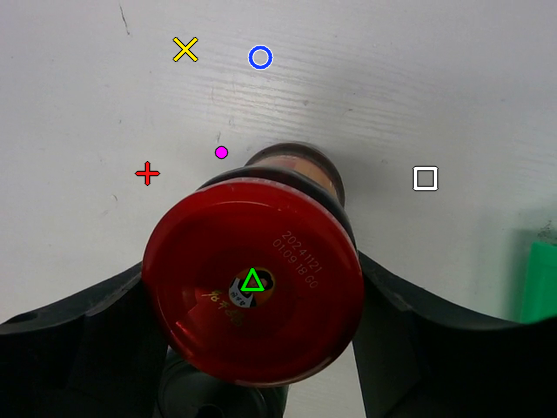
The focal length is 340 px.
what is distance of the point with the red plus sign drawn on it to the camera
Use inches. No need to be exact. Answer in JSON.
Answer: {"value_in": 9}
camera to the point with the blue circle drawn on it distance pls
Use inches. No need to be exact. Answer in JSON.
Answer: {"value_in": 8}
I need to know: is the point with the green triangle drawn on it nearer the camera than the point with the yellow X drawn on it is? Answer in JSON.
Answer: {"value": true}
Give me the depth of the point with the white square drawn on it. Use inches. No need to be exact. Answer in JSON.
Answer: {"value_in": 8}
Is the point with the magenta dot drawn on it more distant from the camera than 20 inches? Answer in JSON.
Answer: {"value": false}
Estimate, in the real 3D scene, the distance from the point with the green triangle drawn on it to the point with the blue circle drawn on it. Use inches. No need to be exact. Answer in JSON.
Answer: {"value_in": 6}
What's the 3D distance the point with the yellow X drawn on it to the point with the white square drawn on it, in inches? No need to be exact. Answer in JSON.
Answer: {"value_in": 7}
